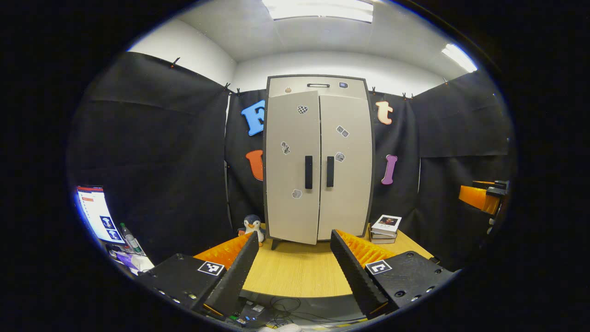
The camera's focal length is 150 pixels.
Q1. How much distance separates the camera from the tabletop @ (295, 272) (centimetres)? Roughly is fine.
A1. Approx. 45 cm.

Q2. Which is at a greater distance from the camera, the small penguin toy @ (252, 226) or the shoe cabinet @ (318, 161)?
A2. The small penguin toy.

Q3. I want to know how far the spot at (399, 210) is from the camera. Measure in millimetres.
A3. Approx. 834 mm.

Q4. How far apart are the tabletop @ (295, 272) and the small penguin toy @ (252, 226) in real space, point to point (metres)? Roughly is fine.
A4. Approx. 0.31 m.

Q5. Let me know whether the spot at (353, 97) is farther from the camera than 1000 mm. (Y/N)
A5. N.

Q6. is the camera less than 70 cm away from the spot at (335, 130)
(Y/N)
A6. Y.

